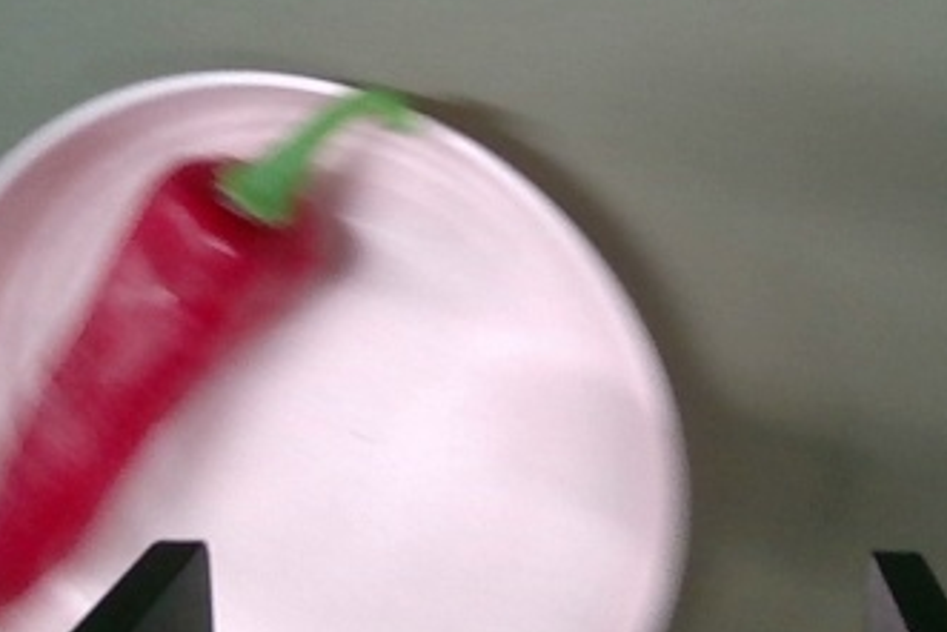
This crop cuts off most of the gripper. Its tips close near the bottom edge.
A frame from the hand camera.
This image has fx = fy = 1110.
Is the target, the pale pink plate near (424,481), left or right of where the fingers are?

Left.

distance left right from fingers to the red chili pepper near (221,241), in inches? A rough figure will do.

I'd say 3 inches left.

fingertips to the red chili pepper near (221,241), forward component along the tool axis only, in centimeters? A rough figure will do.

9 centimeters ahead.

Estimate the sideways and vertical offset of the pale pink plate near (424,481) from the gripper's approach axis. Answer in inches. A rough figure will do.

Move 2 inches left and 1 inch down.

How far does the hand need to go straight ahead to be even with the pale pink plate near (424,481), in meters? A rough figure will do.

0.12 meters forward.

